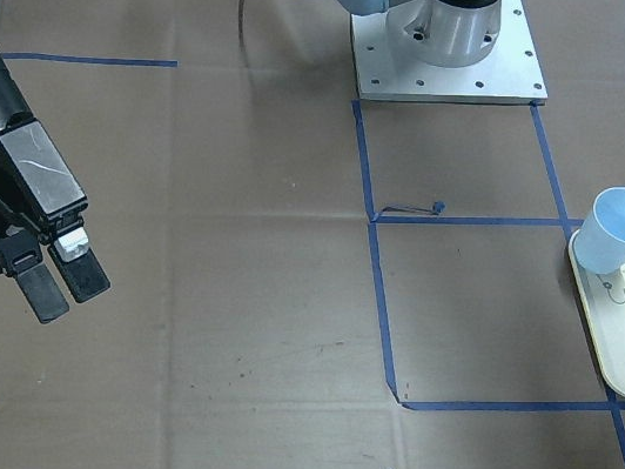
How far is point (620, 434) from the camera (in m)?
0.864
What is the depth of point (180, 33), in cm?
111.8
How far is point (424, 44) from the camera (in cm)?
108.9
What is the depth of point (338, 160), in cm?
102.9
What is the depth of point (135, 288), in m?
0.922
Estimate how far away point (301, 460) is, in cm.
83.1
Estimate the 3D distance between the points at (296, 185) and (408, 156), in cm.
15.3
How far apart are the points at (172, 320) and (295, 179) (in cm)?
24.5
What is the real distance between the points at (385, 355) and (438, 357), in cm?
5.9
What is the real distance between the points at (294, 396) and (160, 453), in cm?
15.3
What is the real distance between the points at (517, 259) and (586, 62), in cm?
36.2
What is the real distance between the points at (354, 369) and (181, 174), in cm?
31.9
